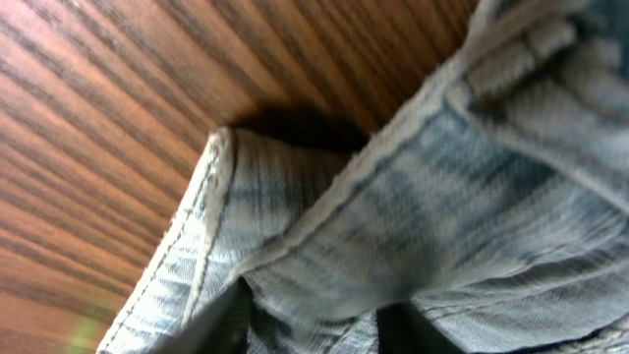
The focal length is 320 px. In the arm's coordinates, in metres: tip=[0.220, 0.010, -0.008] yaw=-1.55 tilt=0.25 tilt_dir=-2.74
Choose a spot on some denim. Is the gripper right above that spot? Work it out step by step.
Denim: at (466, 221)
Spot straight below the gripper: (311, 290)
Error right in the picture ≈ 0.034 m
Error up in the picture ≈ 0.034 m
Picture right, in the arm's axes = (cos(yaw), sin(yaw)) = (cos(-1.55), sin(-1.55)) = (0.021, -1.000)
Picture up, in the arm's axes = (-sin(yaw), cos(yaw)) = (1.000, 0.021)
Move = error right × picture right + error up × picture up = 0.034 × (0.021, -1.000) + 0.034 × (1.000, 0.021) = (0.035, -0.033) m
New position = tip + move = (0.220, 0.010) + (0.035, -0.033) = (0.255, -0.023) m
Length of the move = √(0.035² + (-0.033)²) = 0.048 m
Lined up (within 0.02 m)? 0.048 ≥ 0.02, so no
